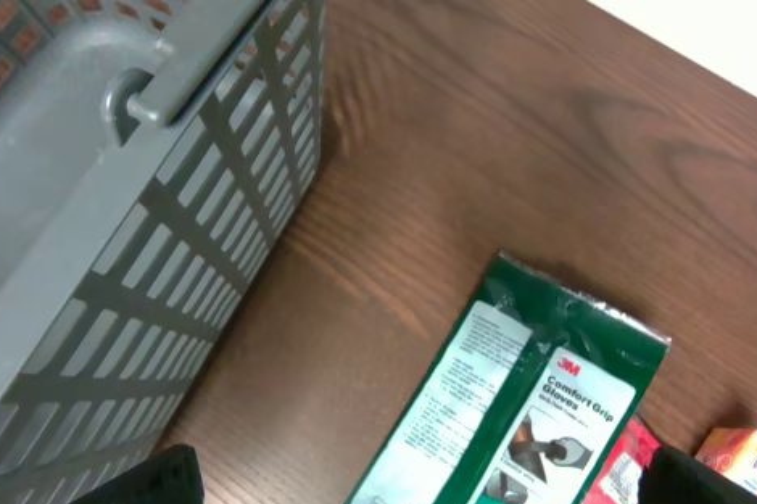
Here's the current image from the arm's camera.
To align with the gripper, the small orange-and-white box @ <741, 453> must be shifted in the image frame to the left.
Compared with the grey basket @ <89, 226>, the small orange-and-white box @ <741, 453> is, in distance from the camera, farther.
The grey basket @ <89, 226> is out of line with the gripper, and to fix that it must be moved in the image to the right.
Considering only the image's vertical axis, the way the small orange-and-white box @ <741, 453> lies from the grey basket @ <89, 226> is down.
